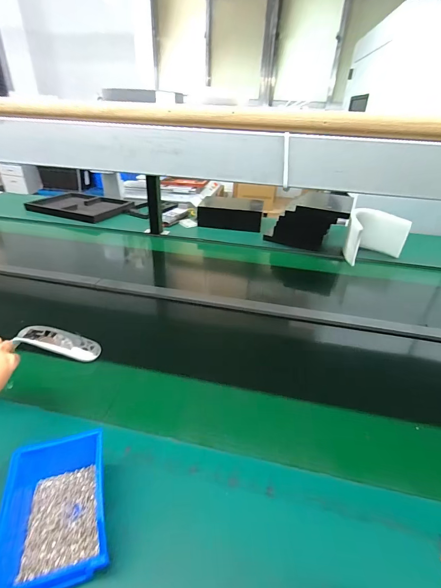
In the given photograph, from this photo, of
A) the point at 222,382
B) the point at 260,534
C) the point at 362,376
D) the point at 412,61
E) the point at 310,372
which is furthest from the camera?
the point at 412,61

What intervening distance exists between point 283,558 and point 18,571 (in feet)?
0.973

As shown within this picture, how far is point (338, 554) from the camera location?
371 mm

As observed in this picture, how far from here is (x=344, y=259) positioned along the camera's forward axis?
42.48 inches

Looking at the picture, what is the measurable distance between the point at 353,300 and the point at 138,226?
0.999m

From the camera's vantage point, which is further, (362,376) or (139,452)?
(362,376)

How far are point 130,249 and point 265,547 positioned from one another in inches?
66.69

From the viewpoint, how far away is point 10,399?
0.503m

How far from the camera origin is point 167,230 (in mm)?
1234

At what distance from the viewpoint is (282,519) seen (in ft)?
1.293

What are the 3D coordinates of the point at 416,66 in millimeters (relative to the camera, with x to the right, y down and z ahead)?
(811, -942, 1267)

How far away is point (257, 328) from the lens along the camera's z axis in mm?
1085

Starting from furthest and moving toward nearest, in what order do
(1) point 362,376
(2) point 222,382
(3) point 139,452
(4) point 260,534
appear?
(2) point 222,382 → (1) point 362,376 → (3) point 139,452 → (4) point 260,534

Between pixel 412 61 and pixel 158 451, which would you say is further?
pixel 412 61

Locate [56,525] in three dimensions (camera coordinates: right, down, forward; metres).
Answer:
(-0.199, 0.281, 0.371)

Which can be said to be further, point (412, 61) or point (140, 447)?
point (412, 61)

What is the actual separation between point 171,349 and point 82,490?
2.525 feet

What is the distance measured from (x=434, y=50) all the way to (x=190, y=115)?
1.514 m

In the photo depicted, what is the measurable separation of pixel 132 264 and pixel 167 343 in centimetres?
90.6

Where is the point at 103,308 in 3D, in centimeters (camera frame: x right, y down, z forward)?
(-40.4, 4.9, 105.7)

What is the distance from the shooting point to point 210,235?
1304 mm

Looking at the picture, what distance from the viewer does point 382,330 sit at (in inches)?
31.95

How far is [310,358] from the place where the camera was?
0.957 meters
